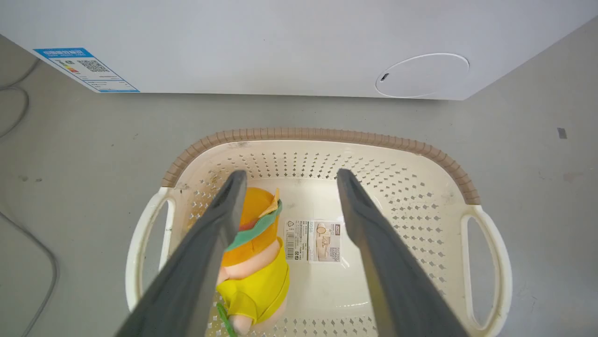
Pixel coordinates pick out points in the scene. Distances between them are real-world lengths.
Prompt: how far apart the spot at pixel (381, 18) and the spot at pixel (133, 62)
Response: 296 millimetres

Prompt: how far apart the spot at pixel (461, 107) and the spot at pixel (403, 83)
Response: 170 millimetres

Prompt: how far apart the spot at pixel (404, 85) and the spot at pixel (121, 241)
Response: 495 millimetres

Prompt: distance from camera to the spot at pixel (461, 107)?
Response: 402 millimetres

Prompt: Can you tell how much farther the camera is from the spot at pixel (121, 241) than from the spot at pixel (133, 62)?
Response: 74 millimetres

Prompt: For this image, determine the depth of the spot at pixel (403, 83).
Response: 316 millimetres

